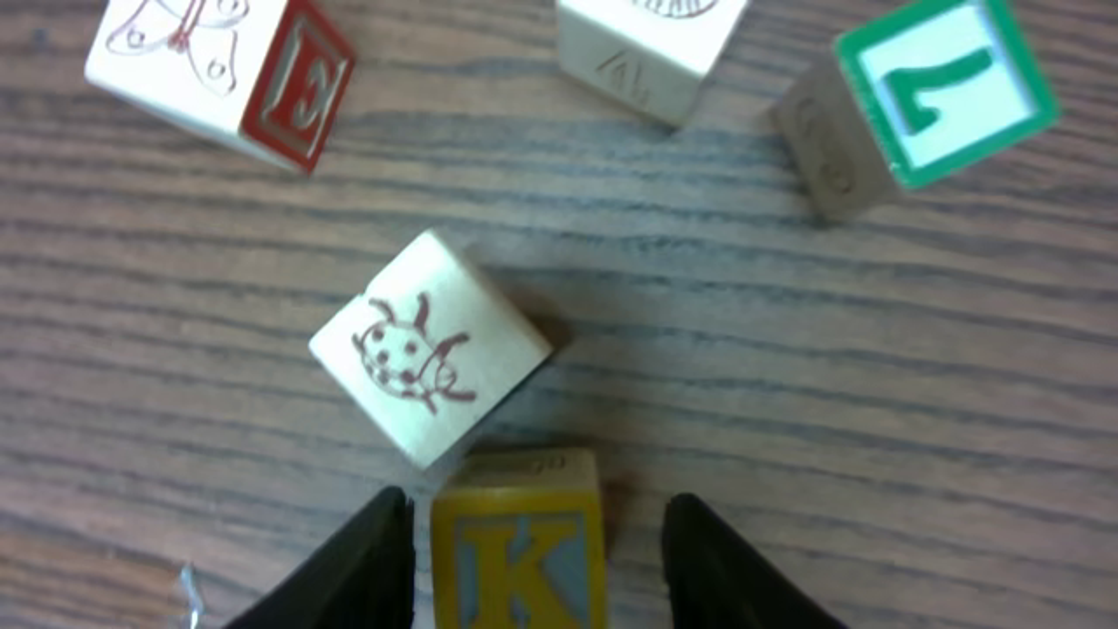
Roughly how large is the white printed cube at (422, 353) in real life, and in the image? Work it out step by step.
Physical span ~ 3.1 cm
Endpoints: (363, 410), (492, 287)
Span in pixels = sqrt((492 - 363)**2 + (410 - 287)**2) = 178 px
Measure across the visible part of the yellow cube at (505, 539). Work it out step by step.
Physical span ~ 2.8 cm
Endpoints: (432, 539), (603, 539)
Span in pixels = 603 - 432 = 171 px
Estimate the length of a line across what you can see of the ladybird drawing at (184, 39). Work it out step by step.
Physical span ~ 2.2 cm
Endpoints: (118, 29), (235, 48)
Span in pixels = sqrt((235 - 118)**2 + (48 - 29)**2) = 119 px
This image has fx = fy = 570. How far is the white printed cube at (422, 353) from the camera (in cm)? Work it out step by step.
Depth = focal length * physical span / span in pixels = 570 * 3.1 / 178 = 9.9 cm
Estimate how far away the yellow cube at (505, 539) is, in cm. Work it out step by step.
Depth = focal length * physical span / span in pixels = 570 * 2.8 / 171 = 9.3 cm
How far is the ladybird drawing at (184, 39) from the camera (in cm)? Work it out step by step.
Depth = focal length * physical span / span in pixels = 570 * 2.2 / 119 = 10.5 cm
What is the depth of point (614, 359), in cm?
12.6
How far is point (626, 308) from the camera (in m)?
0.126
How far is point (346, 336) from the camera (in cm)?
9.8
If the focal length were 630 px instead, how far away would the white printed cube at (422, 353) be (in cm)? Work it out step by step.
Depth = focal length * physical span / span in pixels = 630 * 3.1 / 178 = 11.0 cm
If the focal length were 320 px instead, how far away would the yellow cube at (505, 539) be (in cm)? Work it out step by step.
Depth = focal length * physical span / span in pixels = 320 * 2.8 / 171 = 5.2 cm
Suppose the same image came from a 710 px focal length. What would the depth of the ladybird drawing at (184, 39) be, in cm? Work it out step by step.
Depth = focal length * physical span / span in pixels = 710 * 2.2 / 119 = 13.1 cm
